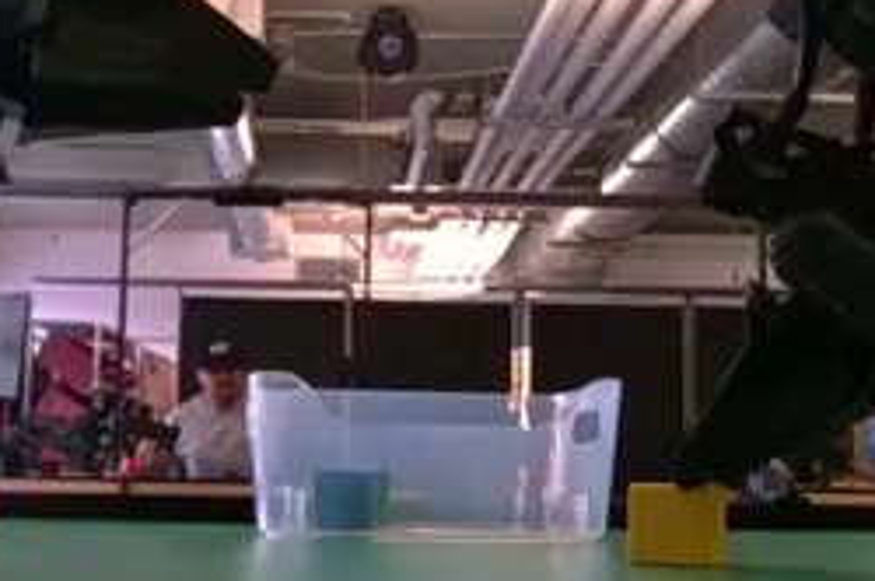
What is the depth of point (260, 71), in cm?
35.6
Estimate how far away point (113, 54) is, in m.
0.329
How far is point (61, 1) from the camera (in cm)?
30.8
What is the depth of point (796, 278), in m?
0.345
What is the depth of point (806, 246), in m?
0.345
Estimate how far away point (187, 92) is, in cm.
39.0
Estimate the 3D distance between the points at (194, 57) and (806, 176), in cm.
21.7
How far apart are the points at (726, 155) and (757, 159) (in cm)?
2.3
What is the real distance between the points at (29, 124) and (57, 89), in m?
0.015
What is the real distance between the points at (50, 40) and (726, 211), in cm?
28.5
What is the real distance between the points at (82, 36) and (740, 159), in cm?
23.0
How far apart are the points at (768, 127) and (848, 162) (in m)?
0.034
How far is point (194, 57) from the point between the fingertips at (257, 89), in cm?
3.9
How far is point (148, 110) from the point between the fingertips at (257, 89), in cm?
3.9
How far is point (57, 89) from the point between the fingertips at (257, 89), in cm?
6.7
